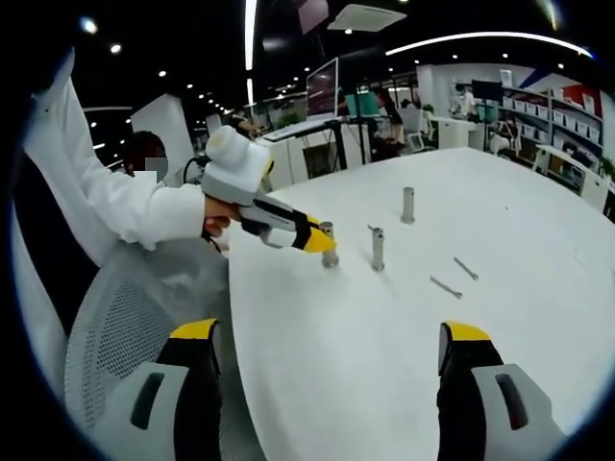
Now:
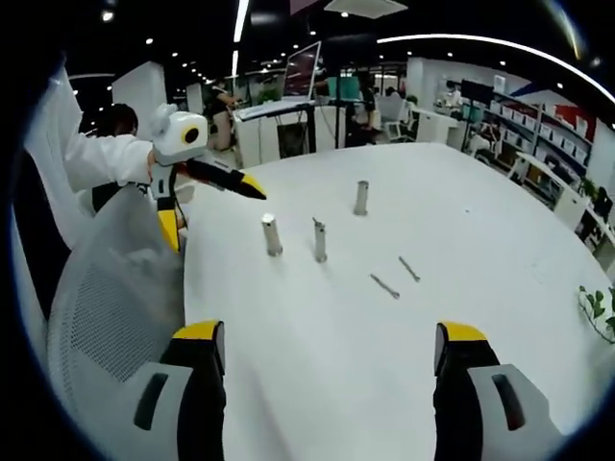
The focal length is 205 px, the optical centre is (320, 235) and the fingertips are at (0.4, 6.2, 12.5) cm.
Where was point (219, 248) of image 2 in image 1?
[268, 265]
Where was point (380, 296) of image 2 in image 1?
[442, 298]
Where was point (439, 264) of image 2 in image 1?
[492, 261]
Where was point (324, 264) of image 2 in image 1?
[382, 272]
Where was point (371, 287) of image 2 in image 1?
[433, 289]
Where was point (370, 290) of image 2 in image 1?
[432, 292]
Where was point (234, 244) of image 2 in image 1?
[285, 260]
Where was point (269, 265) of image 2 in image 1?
[326, 276]
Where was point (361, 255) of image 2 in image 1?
[418, 260]
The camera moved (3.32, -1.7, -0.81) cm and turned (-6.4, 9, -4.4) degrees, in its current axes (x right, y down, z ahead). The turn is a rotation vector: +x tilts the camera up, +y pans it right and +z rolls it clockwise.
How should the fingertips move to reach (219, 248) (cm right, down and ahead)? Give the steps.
Same point in image 1: (268, 265)
Lens distortion: too large to triangulate
Estimated depth ≈ 32.2 cm
Right of the camera ≈ -17.3 cm
Down from the camera ≈ 2.2 cm
From the fingertips = (right, down, depth) - fingertips = (-17.3, 2.2, 32.2) - (0.4, 6.2, 12.5) = (-17.7, -4.0, 19.7) cm
Between the fingers? no
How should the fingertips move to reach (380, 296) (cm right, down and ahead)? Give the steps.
Same point in image 1: (442, 298)
Lens distortion: too large to triangulate
Estimated depth ≈ 24.7 cm
Right of the camera ≈ 7.7 cm
Down from the camera ≈ 7.8 cm
From the fingertips = (right, down, depth) - fingertips = (7.7, 7.8, 24.7) - (0.4, 6.2, 12.5) = (7.3, 1.6, 12.2) cm
Between the fingers? no
